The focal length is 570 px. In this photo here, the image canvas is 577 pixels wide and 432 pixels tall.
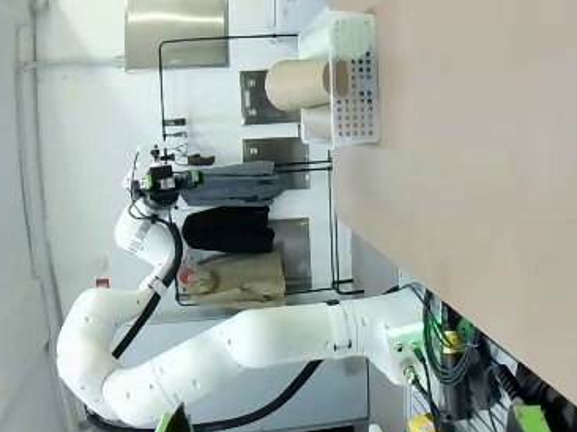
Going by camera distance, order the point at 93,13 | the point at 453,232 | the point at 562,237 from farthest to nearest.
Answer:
the point at 93,13 → the point at 453,232 → the point at 562,237

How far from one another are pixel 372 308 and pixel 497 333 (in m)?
0.55

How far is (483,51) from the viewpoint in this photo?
49.2cm

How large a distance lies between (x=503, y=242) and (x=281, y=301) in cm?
361.6

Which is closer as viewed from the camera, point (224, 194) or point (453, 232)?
point (453, 232)

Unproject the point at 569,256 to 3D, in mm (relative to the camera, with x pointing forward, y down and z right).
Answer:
(381, 28, 204)

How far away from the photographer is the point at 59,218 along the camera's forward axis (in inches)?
154.66

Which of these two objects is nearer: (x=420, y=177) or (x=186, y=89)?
(x=420, y=177)

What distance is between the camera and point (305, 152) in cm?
410.2

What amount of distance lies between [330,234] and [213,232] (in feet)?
2.83

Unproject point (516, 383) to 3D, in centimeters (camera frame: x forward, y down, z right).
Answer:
(68.3, 21.9, 29.6)

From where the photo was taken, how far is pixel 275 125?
4.06 meters

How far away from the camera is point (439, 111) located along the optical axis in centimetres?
61.3

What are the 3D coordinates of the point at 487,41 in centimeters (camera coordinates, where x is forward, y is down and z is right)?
(48.2, -16.1, 17.8)

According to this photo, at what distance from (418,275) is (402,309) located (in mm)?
338

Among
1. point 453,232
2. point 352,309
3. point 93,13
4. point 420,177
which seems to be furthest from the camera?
point 93,13

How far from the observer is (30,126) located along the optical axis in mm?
3653

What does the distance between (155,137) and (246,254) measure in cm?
106.3

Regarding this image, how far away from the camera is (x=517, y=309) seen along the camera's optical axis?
46.2 cm

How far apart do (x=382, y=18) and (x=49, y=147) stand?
358.9 centimetres

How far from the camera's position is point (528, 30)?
41.0 centimetres

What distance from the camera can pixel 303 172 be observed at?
13.524 ft

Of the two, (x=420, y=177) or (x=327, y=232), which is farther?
(x=327, y=232)
